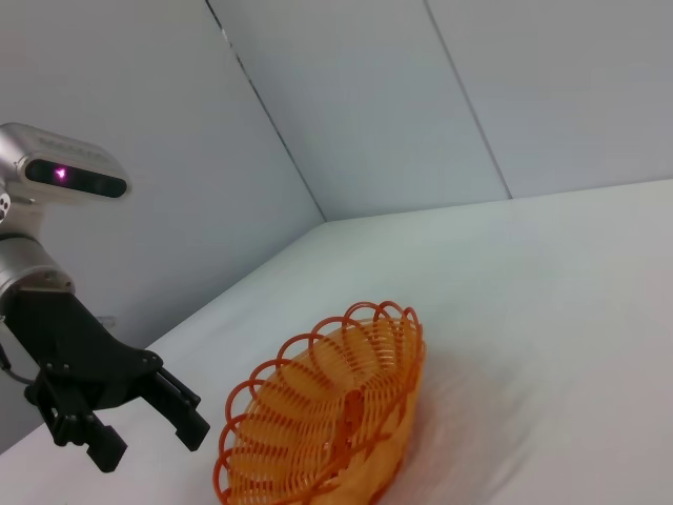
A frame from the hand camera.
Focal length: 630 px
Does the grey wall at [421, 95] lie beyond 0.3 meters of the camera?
yes

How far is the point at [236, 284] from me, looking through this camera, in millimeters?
roughly 926 millimeters

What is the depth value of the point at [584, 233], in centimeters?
roughly 50.4 centimeters

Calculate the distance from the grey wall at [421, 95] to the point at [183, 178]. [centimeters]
roughly 38.4 centimeters

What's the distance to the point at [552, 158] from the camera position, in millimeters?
roughly 595 millimeters

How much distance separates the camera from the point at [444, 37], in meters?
roughly 0.619 meters

